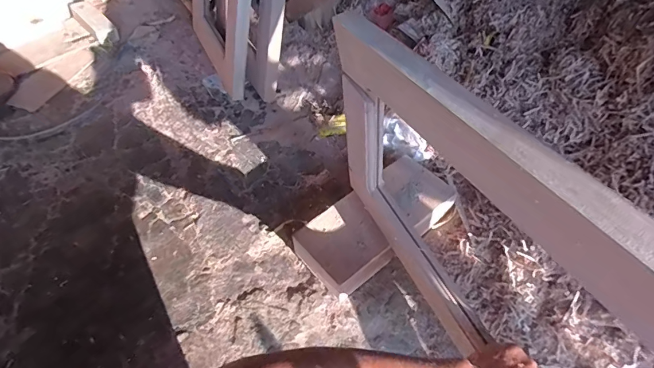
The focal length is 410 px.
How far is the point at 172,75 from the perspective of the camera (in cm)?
105.2

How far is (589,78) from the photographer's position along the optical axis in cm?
70.6

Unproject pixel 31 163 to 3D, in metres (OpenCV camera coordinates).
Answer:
(-0.643, -0.046, 0.898)

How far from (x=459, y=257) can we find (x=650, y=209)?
27.6 centimetres

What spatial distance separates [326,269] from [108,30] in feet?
3.13

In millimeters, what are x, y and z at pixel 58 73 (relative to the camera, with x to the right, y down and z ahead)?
(-722, -298, 1110)

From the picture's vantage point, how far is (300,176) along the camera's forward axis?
83.4cm

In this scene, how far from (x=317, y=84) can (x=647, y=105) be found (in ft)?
2.10

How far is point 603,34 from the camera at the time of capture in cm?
72.1

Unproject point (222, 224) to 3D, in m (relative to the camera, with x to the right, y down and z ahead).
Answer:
(-0.193, 0.076, 0.767)

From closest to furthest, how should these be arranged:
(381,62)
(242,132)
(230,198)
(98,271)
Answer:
1. (381,62)
2. (98,271)
3. (230,198)
4. (242,132)

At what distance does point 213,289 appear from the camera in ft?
2.28

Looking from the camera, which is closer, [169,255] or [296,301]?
[296,301]

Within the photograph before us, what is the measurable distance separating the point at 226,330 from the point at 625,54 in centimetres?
77.7

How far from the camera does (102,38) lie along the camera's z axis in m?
1.14

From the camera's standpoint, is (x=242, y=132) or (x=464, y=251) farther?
(x=242, y=132)

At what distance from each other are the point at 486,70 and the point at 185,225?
0.65 metres

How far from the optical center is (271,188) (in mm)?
824

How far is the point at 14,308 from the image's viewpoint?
0.69 meters

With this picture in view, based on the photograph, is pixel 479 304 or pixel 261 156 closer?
pixel 479 304

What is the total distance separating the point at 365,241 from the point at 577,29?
0.55m

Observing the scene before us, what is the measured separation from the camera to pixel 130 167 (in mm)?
881

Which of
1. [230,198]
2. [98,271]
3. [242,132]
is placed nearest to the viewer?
[98,271]
